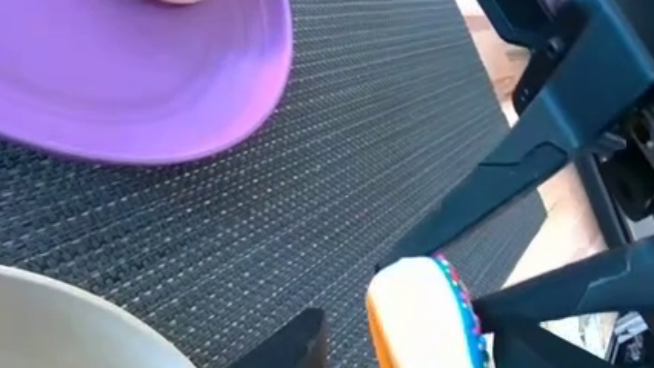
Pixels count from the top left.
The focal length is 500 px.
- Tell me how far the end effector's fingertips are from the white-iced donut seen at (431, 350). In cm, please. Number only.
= 0.9
